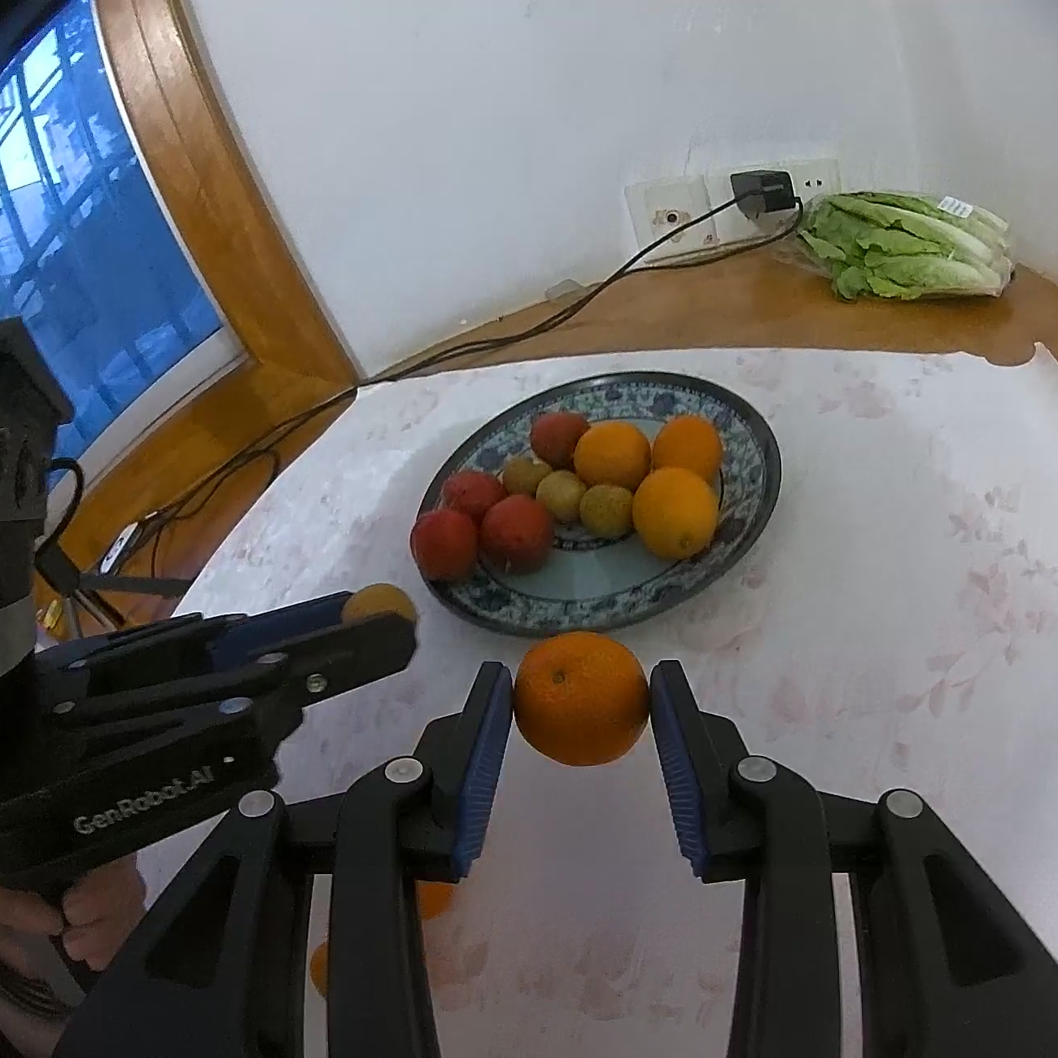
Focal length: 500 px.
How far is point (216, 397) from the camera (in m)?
0.44
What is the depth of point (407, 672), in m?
0.21
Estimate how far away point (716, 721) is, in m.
0.10
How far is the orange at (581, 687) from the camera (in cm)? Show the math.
Physical size ≈ 3.3 cm
Edges: (581, 632), (581, 765)
Apparent size = 765 − 632 = 133 px
Depth = focal length × physical size ÷ apparent size = 500 × 3.3 ÷ 133 = 12.4 cm
